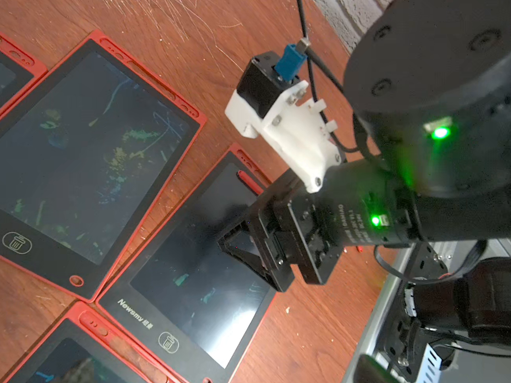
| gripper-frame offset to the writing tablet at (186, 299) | 1.5 inches left, 3.8 inches down, 5.1 inches forward |
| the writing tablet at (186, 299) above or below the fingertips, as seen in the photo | above |
